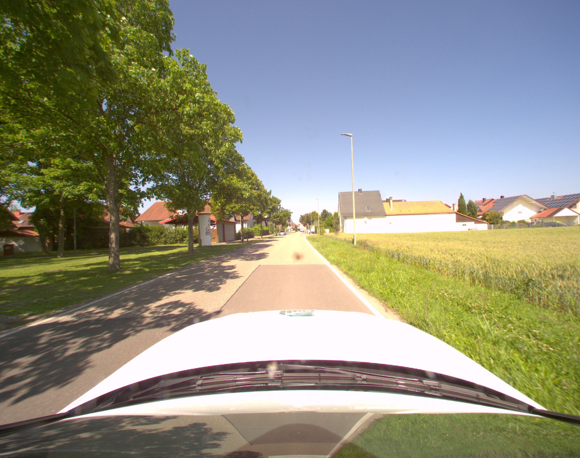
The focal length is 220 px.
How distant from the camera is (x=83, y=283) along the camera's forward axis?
6.95 m

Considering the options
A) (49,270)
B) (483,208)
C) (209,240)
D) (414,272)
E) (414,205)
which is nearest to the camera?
(414,272)

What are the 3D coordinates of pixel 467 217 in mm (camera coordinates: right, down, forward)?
(36738, -2225, 46011)

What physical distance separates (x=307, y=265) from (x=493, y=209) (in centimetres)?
7168

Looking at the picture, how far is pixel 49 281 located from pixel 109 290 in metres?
3.02

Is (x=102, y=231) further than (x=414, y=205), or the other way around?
(x=414, y=205)

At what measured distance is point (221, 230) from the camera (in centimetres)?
3148

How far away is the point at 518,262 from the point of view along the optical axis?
5.16 meters

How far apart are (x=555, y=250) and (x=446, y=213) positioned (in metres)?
44.7

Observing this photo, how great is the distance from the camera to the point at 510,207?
196 feet

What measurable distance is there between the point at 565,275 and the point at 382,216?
45.4m

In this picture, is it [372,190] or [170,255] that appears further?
[372,190]

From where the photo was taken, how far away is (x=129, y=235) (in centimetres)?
2598

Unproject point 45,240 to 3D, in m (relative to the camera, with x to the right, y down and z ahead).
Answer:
(-22.33, 1.11, 19.48)

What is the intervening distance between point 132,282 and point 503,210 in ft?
264

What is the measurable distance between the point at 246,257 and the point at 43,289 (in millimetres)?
7722

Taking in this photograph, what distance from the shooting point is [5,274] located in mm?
8105

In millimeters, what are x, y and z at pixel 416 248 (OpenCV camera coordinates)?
(5218, 888, 9249)

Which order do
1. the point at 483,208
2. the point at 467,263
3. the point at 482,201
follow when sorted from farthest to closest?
the point at 482,201 > the point at 483,208 > the point at 467,263

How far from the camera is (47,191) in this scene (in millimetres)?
14588

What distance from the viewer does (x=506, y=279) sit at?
4726 millimetres

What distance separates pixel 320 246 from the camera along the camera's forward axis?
16.6m

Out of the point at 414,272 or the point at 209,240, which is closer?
the point at 414,272
